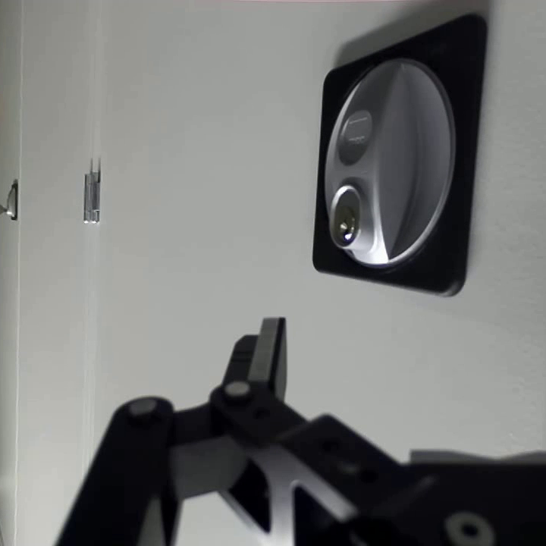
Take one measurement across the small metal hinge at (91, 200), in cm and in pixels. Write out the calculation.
Physical size ≈ 7.4 cm
Edge pixels: (91, 223), (92, 165)
Size in the image = √((92 - 91)² + (223 - 165)²) = 58 px
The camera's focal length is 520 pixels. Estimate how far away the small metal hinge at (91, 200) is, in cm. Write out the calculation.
Depth = focal length · physical size / size in the image = 520 · 7.4 / 58 = 66.3 cm
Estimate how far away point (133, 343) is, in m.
0.543
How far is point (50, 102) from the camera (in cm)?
90.2
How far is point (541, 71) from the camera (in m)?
0.162
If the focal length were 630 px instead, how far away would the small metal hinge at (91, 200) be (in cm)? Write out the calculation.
Depth = focal length · physical size / size in the image = 630 · 7.4 / 58 = 80.4 cm
